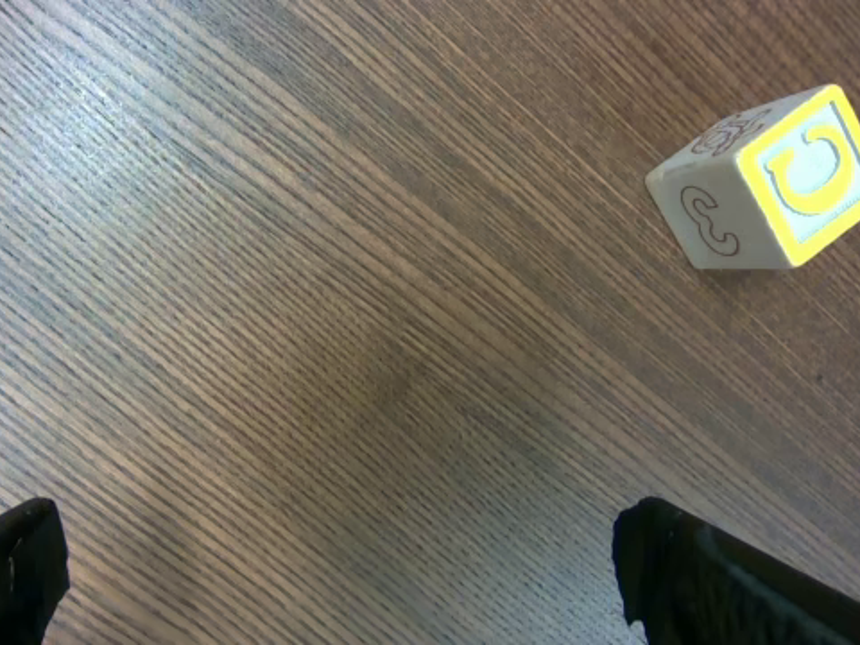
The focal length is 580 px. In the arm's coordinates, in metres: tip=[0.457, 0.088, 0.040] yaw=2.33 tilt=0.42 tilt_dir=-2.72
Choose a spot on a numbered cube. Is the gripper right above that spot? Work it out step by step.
Numbered cube: at (773, 181)
Going straight down, the gripper lands at: (317, 443)
Gap right in the image ~ 0.097 m
Gap up in the image ~ 0.063 m
Image right, in the arm's axes = (cos(yaw), sin(yaw)) = (cos(2.33), sin(2.33)) = (-0.688, 0.725)
Image up, in the arm's axes = (-sin(yaw), cos(yaw)) = (-0.725, -0.688)
Move = gap right * image right + gap up * image up = 0.097 * (-0.688, 0.725) + 0.063 * (-0.725, -0.688) = (-0.112, 0.027) m
Target = tip + move = (0.457, 0.088) + (-0.112, 0.027) = (0.345, 0.115) m
Distance to move = sqrt((-0.112)**2 + 0.027**2) = 0.115 m
Lined up (within 0.02 m)? 0.115 >= 0.02, so no
